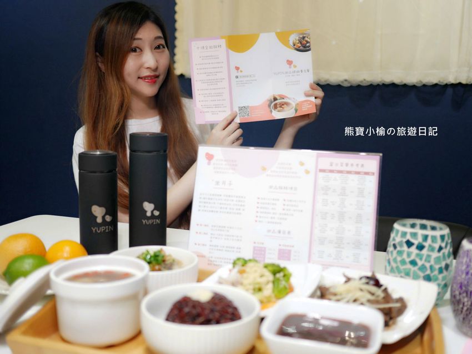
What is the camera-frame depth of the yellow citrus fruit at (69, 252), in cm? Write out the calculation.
Opposite edges: (45, 256), (84, 248)
True size parallel to the image plane: about 6.0 cm
Apparent size = sqrt((84 - 45)^2 + (256 - 248)^2) = 40 px
Focal length: about 550 px
Distance = focal length * true size / apparent size = 550 * 6.0 / 40 = 82.5 cm
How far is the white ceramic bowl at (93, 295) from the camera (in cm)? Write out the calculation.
Opposite edges: (49, 279), (147, 279)
True size parallel to the image plane: about 11.8 cm
Apparent size = 147 - 49 = 98 px
Distance = focal length * true size / apparent size = 550 * 11.8 / 98 = 66.2 cm
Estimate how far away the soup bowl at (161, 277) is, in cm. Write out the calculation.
Opposite edges: (112, 253), (197, 280)
True size parallel to the image plane: about 12.3 cm
Apparent size = sqrt((197 - 112)^2 + (280 - 253)^2) = 89 px
Distance = focal length * true size / apparent size = 550 * 12.3 / 89 = 76.0 cm
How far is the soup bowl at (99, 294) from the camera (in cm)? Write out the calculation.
Opposite edges: (49, 278), (147, 278)
True size parallel to the image plane: about 11.9 cm
Apparent size = 147 - 49 = 98 px
Distance = focal length * true size / apparent size = 550 * 11.9 / 98 = 66.8 cm
